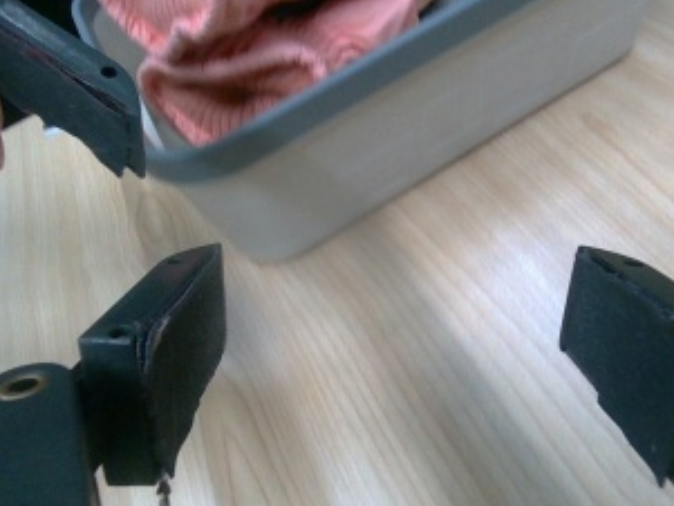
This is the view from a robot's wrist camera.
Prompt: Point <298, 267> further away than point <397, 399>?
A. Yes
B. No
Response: A. Yes

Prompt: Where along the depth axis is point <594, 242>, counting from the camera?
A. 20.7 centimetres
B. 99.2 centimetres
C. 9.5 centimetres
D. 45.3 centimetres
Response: A. 20.7 centimetres

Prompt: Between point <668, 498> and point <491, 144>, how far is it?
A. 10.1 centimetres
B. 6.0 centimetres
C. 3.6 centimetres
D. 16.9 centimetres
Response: D. 16.9 centimetres

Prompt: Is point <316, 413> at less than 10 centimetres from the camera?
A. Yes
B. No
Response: B. No

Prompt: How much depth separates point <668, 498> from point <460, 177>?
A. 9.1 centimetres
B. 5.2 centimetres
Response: A. 9.1 centimetres

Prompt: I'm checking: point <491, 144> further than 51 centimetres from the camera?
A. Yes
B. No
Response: B. No

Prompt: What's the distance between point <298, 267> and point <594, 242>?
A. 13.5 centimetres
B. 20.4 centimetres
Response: A. 13.5 centimetres

